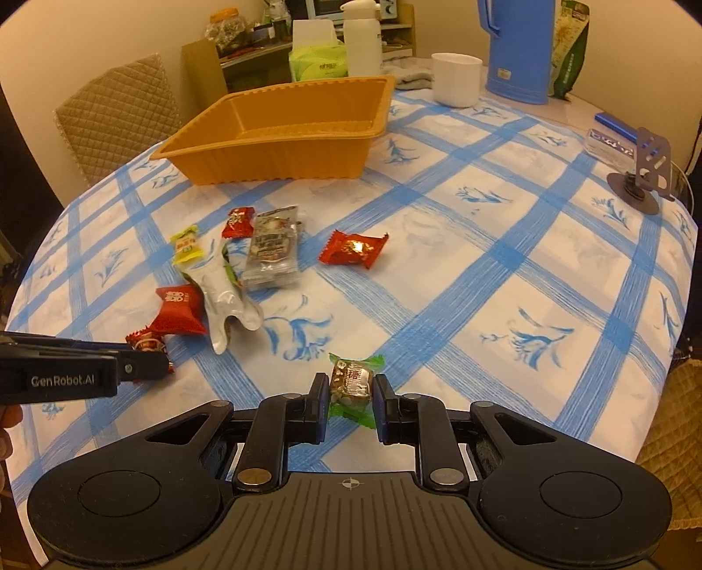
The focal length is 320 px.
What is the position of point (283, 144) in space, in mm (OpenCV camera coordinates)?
(-66, -156, 291)

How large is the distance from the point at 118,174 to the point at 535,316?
666 mm

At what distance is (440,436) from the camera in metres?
0.073

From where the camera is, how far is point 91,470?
4.6cm

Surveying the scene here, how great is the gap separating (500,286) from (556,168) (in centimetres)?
23.2

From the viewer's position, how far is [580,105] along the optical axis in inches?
19.20

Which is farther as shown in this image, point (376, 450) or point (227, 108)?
point (227, 108)

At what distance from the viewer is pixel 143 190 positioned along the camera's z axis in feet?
1.307

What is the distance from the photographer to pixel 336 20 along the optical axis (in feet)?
3.084

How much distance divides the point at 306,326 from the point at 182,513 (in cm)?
18.6

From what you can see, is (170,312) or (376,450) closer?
(376,450)

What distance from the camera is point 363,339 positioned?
21.7 cm

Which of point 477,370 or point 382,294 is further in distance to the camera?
point 382,294

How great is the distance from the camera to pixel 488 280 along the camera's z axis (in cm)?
23.6

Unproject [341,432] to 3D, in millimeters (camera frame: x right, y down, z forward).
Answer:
(-5, 76, 182)

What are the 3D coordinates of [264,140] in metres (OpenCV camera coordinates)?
(-0.081, -0.155, 0.279)

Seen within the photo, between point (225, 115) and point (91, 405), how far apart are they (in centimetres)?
43.3

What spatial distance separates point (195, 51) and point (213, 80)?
0.163 metres

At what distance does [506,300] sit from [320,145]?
0.709 feet

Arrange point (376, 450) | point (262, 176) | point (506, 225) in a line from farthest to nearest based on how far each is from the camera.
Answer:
point (262, 176), point (506, 225), point (376, 450)

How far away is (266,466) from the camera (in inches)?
2.37

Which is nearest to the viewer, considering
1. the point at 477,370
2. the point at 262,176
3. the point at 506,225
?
the point at 477,370

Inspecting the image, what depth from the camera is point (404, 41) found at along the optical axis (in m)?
1.121
